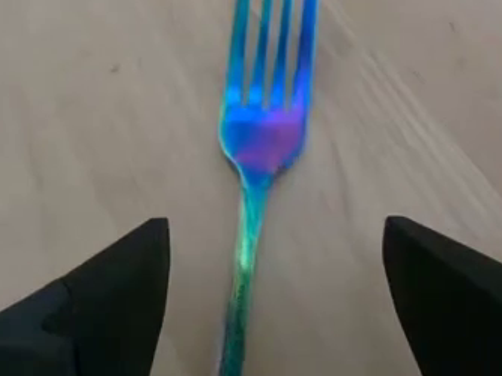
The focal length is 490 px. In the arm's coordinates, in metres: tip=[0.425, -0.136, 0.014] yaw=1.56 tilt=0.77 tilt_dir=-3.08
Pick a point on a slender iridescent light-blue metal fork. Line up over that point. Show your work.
Slender iridescent light-blue metal fork: at (260, 128)
Spot straight below the gripper: (273, 254)
Gap right in the image ~ -0.002 m
Gap up in the image ~ 0.033 m
Image right, in the arm's axes = (cos(yaw), sin(yaw)) = (cos(1.56), sin(1.56)) = (0.011, 1.000)
Image up, in the arm's axes = (-sin(yaw), cos(yaw)) = (-1.000, 0.011)
Move = gap right * image right + gap up * image up = -0.002 * (0.011, 1.000) + 0.033 * (-1.000, 0.011) = (-0.033, -0.002) m
New position = tip + move = (0.425, -0.136) + (-0.033, -0.002) = (0.392, -0.138) m
Distance to move = sqrt((-0.033)**2 + (-0.002)**2) = 0.033 m
Lined up before moving (within 0.02 m)? 0.033 >= 0.02, so no
